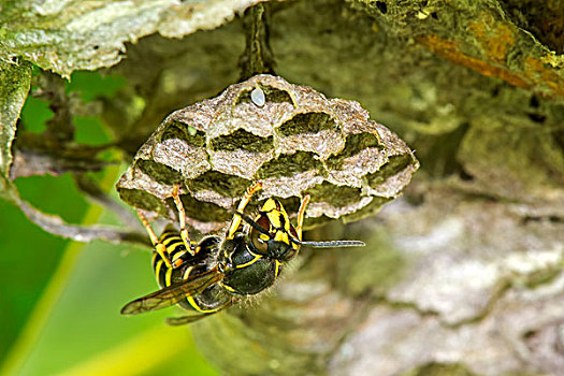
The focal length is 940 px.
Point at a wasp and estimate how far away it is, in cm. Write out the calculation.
Location: (222, 260)
Edge pixels: (121, 309), (358, 241)
Size in pixels = √((358 - 121)² + (309 - 241)²) = 247 px
True size ≈ 2.1 cm
Distance = focal length · true size / size in pixels = 940 · 2.1 / 247 = 8.0 cm
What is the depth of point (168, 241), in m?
0.083
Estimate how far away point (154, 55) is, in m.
0.091
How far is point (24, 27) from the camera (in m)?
0.065
